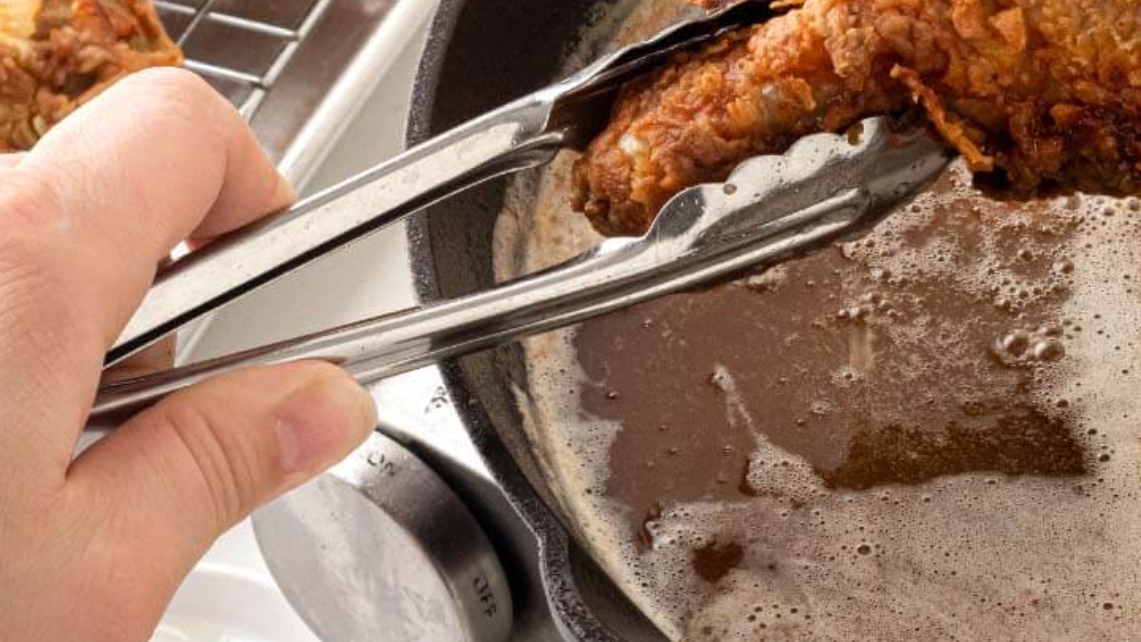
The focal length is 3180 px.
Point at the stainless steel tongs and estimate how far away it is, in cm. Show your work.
Pixel: (566, 290)
Endpoints: (116, 344), (931, 138)
Size in pixels = √((931 − 116)² + (344 − 138)²) = 841 px
Real size ≈ 13.9 cm
Depth = focal length × real size / size in pixels = 3180 × 13.9 / 841 = 52.6 cm
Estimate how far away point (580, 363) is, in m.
0.629
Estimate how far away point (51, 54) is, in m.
0.685
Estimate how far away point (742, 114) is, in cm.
54.8
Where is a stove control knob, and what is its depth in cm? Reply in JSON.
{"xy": [390, 569], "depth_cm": 58.7}
